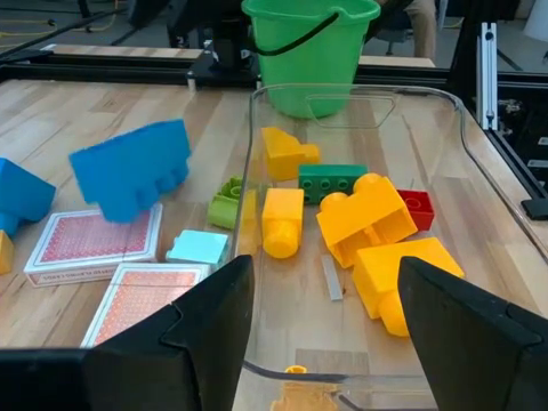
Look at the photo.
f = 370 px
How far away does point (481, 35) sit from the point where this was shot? 49.6 cm
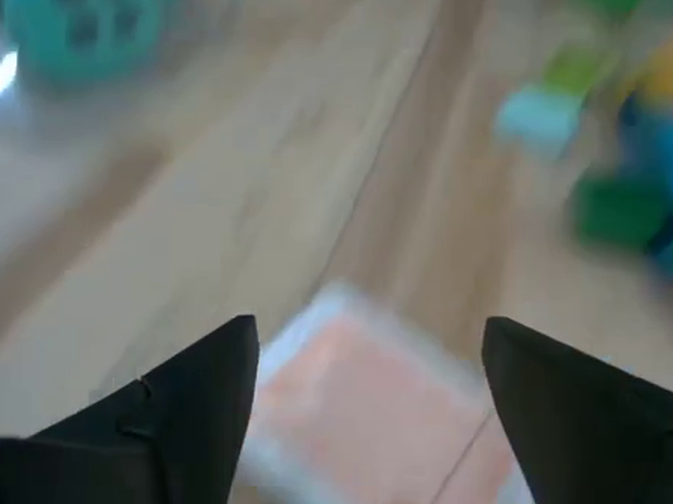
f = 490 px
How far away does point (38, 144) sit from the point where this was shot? 25.6 cm
